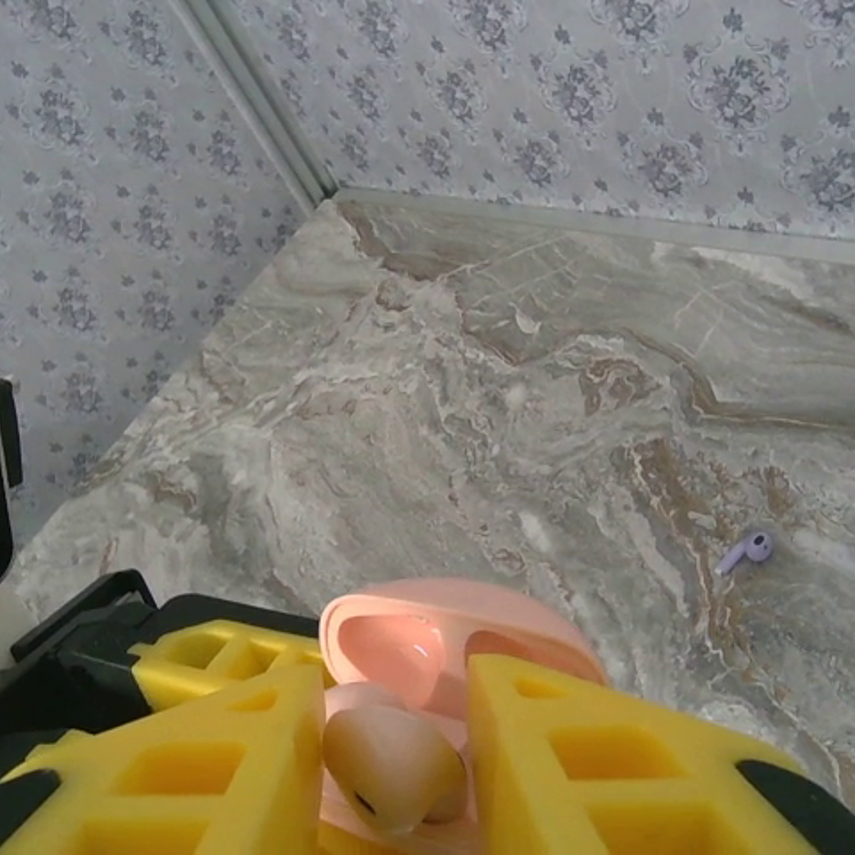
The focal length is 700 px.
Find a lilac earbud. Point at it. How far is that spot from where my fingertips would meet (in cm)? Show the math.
Where the fingertips would meet: pixel (395, 691), depth ~ 9.3 cm
Lilac earbud: pixel (754, 547), depth ~ 36.2 cm
Ahead = object depth - fingertip depth = 36.2 - 9.3 = 26.9 cm
Right of the fingertips ~ 19.1 cm
Down from the fingertips ~ 2.7 cm
Straight-line distance = sqrt(ahead**2 + right**2 + down**2) = sqrt(26.9**2 + 19.1**2 + 2.7**2) = 33.1 cm
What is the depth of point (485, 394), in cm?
51.8
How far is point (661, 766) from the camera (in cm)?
6.6
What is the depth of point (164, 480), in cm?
62.1
